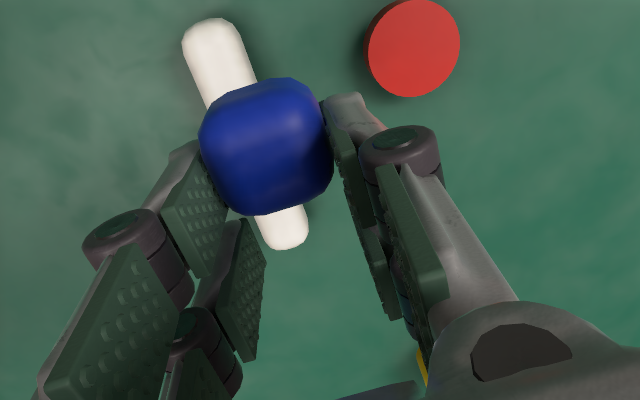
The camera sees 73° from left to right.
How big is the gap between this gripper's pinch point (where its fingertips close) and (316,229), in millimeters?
148

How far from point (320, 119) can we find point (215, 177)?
0.105 ft

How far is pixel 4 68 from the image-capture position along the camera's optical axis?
21.9 cm

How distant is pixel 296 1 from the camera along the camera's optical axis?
0.216m

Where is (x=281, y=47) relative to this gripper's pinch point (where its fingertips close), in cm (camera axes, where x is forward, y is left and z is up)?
(9.6, 1.1, 8.3)

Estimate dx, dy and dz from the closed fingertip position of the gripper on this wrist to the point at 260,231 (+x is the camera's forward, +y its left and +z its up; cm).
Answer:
(12.1, 2.6, -1.4)

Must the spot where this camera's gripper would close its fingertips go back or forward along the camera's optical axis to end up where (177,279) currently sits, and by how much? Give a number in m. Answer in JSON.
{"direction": "back", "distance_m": 0.034}

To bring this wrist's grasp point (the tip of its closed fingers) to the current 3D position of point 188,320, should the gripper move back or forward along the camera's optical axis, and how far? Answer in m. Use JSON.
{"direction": "back", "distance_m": 0.023}

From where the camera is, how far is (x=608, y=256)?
0.304 m

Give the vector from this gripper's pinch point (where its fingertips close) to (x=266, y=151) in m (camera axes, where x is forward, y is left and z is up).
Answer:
(-0.019, 0.005, 0.017)

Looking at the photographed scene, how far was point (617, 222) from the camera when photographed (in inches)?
11.48

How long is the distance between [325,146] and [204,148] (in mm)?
32

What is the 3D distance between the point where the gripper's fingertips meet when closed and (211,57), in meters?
0.106

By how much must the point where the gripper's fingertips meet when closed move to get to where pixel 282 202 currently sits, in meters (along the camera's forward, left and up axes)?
(-0.011, 0.002, 0.004)

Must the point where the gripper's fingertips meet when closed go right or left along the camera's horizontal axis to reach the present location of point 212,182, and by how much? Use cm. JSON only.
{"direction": "left", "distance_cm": 2.2}

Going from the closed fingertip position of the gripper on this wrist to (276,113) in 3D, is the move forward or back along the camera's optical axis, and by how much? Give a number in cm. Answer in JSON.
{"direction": "back", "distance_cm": 2.1}

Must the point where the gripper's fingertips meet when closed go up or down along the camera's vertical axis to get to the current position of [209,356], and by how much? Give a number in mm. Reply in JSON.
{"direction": "down", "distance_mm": 33}

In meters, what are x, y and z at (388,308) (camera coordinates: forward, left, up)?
(0.112, -0.018, -0.028)

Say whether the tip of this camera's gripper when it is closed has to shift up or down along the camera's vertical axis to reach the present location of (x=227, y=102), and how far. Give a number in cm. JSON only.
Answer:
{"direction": "up", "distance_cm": 3.0}

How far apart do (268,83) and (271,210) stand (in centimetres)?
3.5
